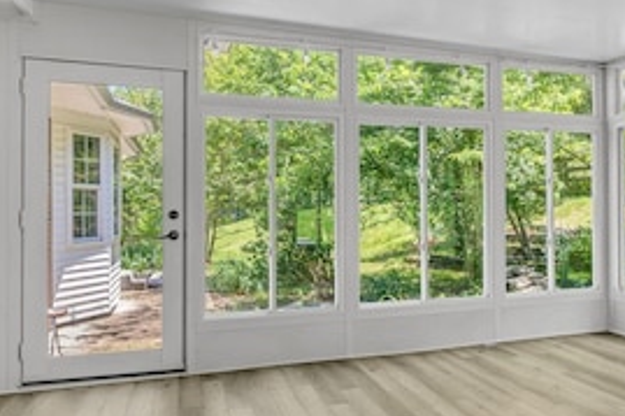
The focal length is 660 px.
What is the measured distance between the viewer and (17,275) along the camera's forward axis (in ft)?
16.2

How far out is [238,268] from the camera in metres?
5.23

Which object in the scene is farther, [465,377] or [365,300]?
[365,300]

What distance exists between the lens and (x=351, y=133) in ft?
17.6

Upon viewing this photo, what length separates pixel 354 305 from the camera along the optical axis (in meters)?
5.40

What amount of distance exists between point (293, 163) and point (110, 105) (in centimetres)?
134

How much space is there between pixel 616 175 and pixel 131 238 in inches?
167

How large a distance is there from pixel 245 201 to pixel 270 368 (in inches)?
50.6

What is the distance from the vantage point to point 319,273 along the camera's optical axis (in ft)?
17.6

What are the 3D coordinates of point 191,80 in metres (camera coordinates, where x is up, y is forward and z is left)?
(0.94, 5.13, 0.82)

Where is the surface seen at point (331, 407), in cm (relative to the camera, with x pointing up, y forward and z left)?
(-121, 409, -15)

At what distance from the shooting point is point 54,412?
442 cm

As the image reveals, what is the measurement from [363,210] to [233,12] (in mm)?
1792

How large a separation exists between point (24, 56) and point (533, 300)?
4.40 metres

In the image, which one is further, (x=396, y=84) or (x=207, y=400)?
(x=396, y=84)

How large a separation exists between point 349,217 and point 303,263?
1.70ft

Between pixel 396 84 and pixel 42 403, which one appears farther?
pixel 396 84

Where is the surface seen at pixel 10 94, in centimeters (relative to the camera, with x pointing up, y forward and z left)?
(77, 494, 193)

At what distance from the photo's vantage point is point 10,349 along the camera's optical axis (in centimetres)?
494

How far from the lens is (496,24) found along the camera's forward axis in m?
4.87

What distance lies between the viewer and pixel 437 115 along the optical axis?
5556mm
